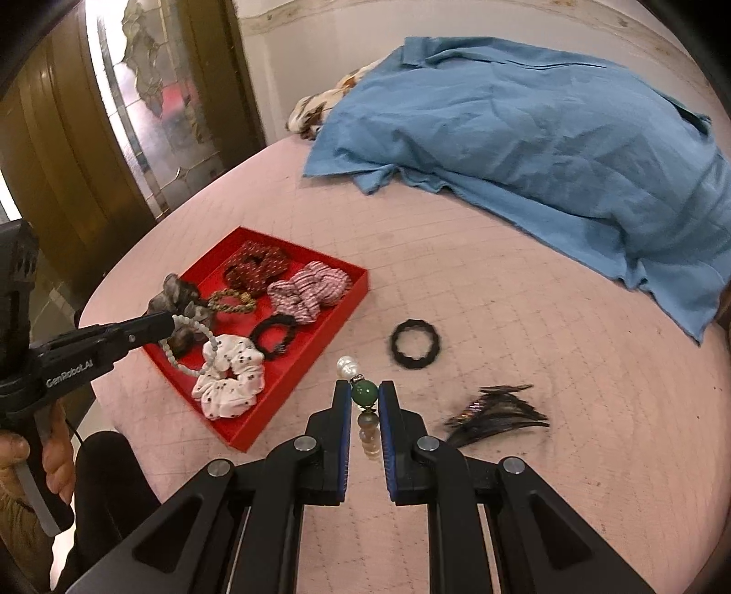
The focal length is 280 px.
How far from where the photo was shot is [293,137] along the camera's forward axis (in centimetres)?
72.1

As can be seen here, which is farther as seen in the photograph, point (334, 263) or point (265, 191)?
point (265, 191)

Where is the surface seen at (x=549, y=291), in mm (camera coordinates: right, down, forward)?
(262, -35, 326)

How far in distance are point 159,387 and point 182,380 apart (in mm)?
41

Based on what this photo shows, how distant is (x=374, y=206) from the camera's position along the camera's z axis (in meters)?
0.47

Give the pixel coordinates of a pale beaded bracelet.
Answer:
(194, 347)

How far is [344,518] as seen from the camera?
193mm

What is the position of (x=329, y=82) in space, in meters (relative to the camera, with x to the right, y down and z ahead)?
(-0.114, -0.858, 0.762)

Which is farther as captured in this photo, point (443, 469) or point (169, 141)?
point (169, 141)

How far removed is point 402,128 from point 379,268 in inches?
12.29

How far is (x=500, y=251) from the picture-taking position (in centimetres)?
37.7

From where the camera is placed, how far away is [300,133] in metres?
0.70

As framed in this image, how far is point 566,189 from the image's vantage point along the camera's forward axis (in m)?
0.35

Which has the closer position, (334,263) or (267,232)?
(334,263)

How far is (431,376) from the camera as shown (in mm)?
274

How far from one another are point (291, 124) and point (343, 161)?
35.8cm

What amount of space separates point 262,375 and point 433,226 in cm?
33.3

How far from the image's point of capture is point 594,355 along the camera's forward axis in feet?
0.85
